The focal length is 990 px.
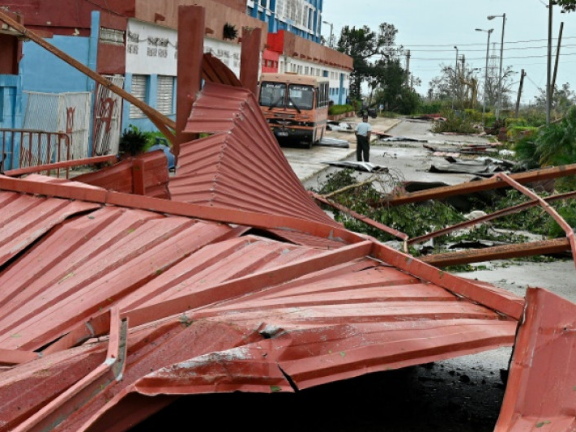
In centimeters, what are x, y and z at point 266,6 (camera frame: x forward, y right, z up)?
(5190, -115, 1102)

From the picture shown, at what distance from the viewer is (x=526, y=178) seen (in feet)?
39.2

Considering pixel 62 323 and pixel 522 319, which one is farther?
pixel 62 323

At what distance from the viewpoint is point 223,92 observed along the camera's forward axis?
9.24m

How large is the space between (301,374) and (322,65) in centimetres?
5932

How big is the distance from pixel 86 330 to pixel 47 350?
27cm

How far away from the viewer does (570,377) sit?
14.8ft

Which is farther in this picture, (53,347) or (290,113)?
(290,113)

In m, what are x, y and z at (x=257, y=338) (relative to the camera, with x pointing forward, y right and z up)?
(4.53, -0.14, -0.56)

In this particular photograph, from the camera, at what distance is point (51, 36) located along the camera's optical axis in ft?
62.7

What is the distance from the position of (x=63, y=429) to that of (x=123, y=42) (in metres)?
20.6

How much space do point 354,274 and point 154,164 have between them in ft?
10.9

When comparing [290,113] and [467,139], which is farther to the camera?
[467,139]

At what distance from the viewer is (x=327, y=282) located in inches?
223

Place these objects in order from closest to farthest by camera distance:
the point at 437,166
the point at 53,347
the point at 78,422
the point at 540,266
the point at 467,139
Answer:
the point at 78,422 → the point at 53,347 → the point at 540,266 → the point at 437,166 → the point at 467,139

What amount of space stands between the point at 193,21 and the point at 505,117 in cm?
5986

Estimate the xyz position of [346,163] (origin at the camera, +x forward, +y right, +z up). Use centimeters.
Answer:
(2507, 147, 133)

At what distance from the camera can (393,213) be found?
14068 mm

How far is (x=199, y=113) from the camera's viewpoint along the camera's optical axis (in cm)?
882

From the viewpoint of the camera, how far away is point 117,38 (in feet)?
77.0

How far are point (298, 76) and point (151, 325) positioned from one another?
29.0 m

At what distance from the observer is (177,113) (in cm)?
916

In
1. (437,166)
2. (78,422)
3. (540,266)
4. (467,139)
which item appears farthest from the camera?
(467,139)
